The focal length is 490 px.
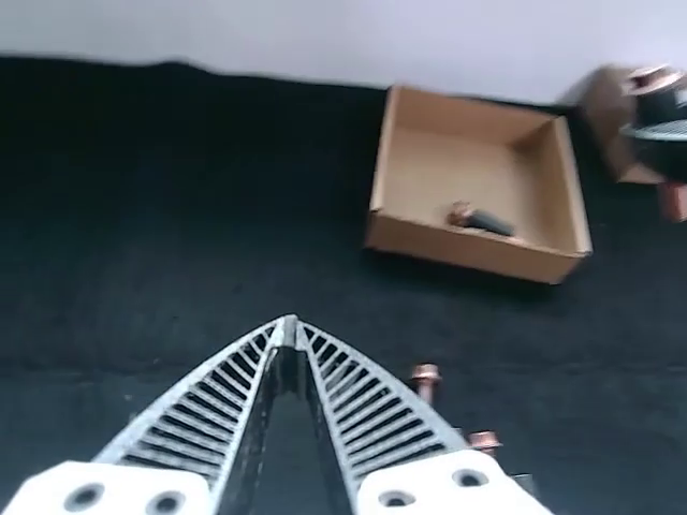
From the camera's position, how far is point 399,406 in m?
0.092

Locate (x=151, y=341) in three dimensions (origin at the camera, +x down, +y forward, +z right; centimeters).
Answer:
(5.0, 26.7, -9.9)

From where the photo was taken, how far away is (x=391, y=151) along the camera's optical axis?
37.7cm

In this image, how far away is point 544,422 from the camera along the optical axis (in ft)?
0.926

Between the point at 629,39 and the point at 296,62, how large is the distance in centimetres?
29.4

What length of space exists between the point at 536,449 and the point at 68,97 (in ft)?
1.255

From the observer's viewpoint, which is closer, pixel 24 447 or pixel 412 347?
pixel 24 447

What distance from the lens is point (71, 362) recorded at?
10.03 inches

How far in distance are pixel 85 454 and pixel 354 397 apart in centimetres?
19.4

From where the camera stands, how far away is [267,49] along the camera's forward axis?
16.56 inches

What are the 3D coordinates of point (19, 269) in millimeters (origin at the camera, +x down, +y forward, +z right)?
(11, 277, -177)

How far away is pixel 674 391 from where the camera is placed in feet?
1.019

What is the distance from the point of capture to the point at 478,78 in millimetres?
460

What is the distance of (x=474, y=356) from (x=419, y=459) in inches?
9.10

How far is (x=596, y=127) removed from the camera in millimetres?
444

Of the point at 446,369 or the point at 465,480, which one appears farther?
the point at 446,369

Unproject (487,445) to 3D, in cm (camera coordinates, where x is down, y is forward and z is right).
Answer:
(10.4, 26.2, 8.3)

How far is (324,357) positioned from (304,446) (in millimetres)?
158

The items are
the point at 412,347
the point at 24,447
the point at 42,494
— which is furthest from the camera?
the point at 412,347

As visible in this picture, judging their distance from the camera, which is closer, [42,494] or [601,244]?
[42,494]

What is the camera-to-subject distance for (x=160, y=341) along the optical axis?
0.880 ft

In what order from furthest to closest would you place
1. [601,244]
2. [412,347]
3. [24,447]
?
[601,244]
[412,347]
[24,447]

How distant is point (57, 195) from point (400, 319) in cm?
22.8
